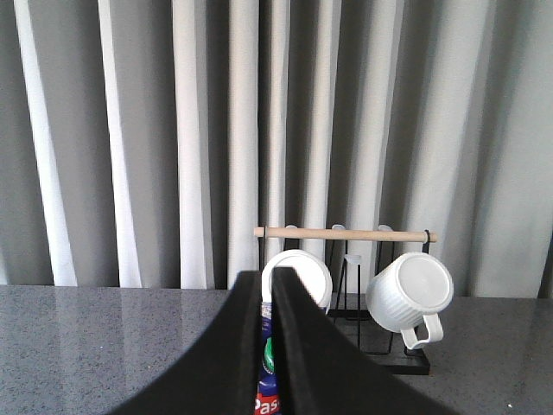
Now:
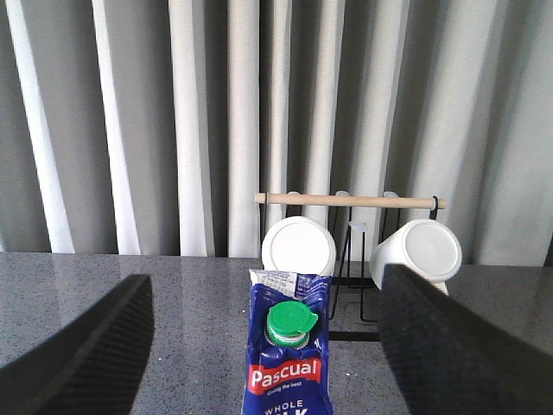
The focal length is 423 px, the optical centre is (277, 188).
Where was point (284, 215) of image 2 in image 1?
[282, 247]
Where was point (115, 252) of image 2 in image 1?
[116, 284]
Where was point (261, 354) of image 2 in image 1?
[259, 383]
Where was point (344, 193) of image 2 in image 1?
[339, 226]
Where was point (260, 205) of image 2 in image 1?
[259, 238]
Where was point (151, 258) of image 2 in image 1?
[152, 291]
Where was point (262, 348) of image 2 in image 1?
[260, 377]
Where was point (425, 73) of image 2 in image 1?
[415, 112]
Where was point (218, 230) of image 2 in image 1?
[218, 262]
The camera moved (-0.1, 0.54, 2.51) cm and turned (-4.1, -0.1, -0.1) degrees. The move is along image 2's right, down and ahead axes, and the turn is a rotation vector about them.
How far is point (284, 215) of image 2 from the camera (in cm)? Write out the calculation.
Same point in image 1: (282, 247)
Lens distortion: small
Without the rotation = (282, 247) rotated by (4.1, 0.1, 0.1) degrees = (283, 216)
Shift in x = 283 - 284 = -1 px, too small to triangulate
Depth: about 66.5 cm
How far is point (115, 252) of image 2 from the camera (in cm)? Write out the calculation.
Same point in image 1: (116, 284)
Lens distortion: small
Without the rotation = (116, 284) rotated by (4.1, 0.1, 0.1) degrees = (119, 252)
Shift in x = 119 - 115 = 4 px, too small to triangulate
Depth: about 76.0 cm
